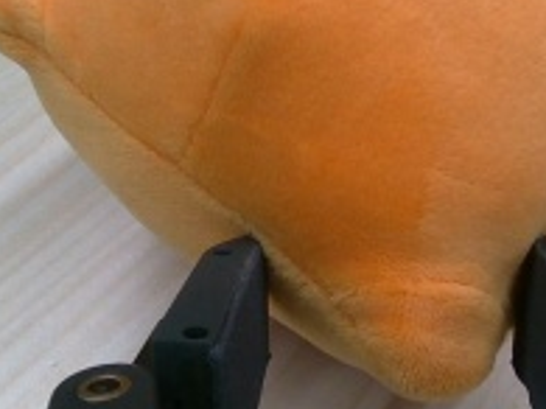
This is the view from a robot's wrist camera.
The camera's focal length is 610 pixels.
**Question:** From the camera, how far is the surface at (161,203)? Reply in plain English.
**Answer:** 10.7 cm from the camera.

**Question:** How far are the surface at (326,228) and the surface at (105,141) from each other? Reply in plain English.
**Answer:** It's about 4.2 cm.

**Question:** Kindly provide the distance between the surface at (418,12) and the surface at (161,203). Reply in plain English.
**Answer:** 5.2 cm

**Question:** Say the depth of the surface at (418,12). Reply in plain English.
**Answer:** The depth is 9.1 cm.

